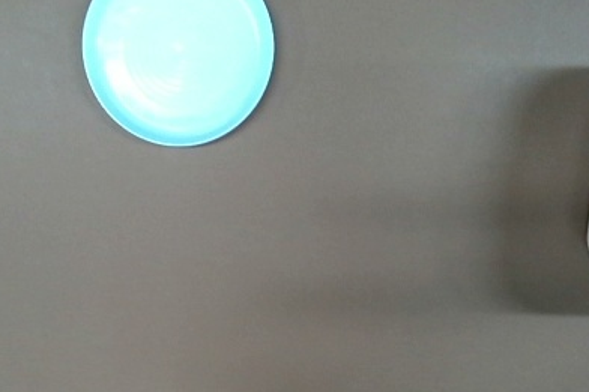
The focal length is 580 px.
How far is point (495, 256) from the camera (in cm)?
61.6
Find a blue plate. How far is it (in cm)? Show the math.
Location: (178, 30)
Opposite edges: (83, 45), (274, 45)
Apparent span = 274 − 83 = 191 px
Physical span ≈ 18.4 cm
Distance = focal length × physical span / apparent span = 580 × 18.4 / 191 = 55.9 cm
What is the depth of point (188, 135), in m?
0.58
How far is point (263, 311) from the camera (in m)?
0.63
